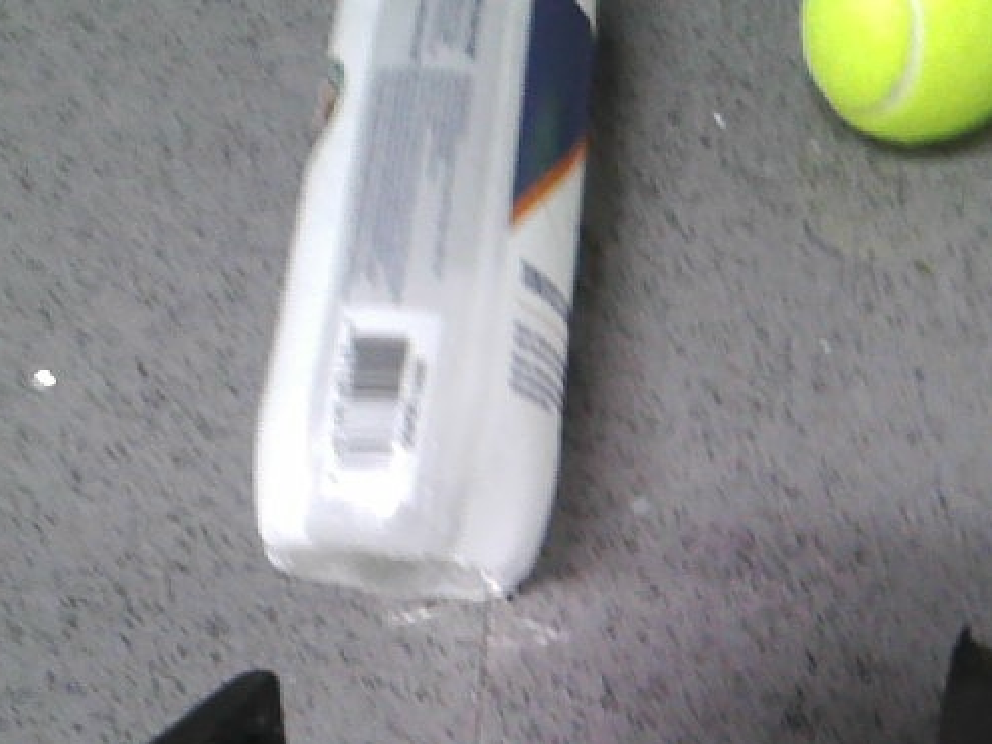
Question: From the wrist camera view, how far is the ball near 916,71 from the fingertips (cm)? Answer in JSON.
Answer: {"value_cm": 21.2}

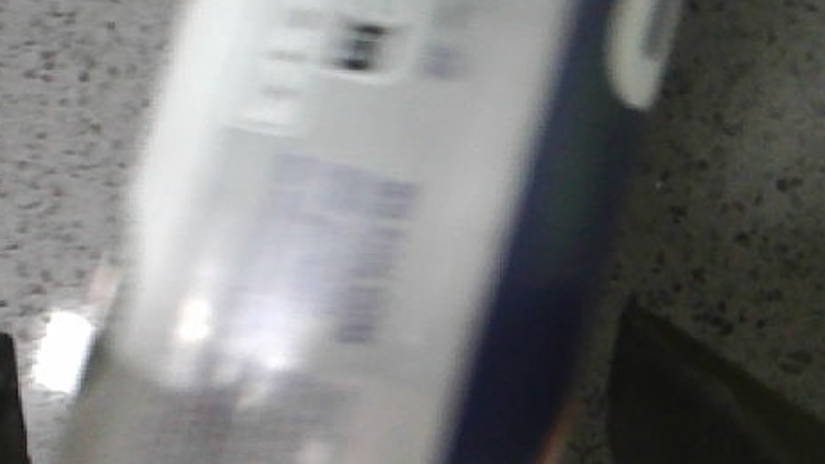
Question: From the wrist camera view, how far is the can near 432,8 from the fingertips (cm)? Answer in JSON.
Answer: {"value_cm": 5.1}

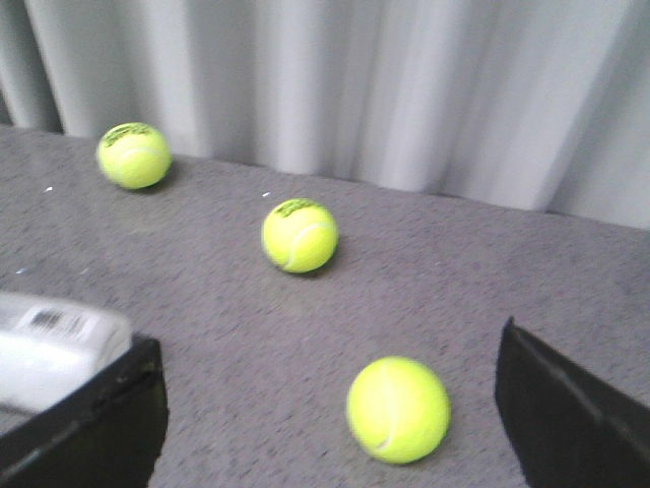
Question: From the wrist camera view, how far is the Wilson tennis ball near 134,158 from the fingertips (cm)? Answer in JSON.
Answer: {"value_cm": 43.8}

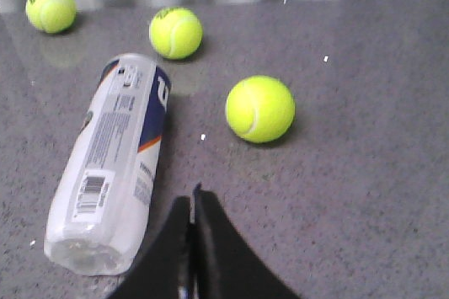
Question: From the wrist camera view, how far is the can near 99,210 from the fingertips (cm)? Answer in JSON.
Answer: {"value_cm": 18.6}

